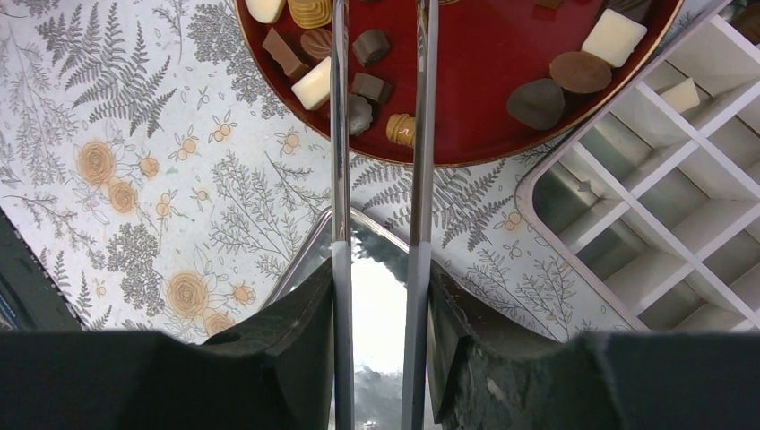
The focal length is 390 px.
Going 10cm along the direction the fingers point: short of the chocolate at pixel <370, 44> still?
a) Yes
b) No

a

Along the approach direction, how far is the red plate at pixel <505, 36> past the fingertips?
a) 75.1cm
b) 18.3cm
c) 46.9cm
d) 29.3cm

b

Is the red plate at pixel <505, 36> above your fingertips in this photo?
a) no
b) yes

b

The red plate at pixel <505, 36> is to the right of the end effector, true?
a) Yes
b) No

a

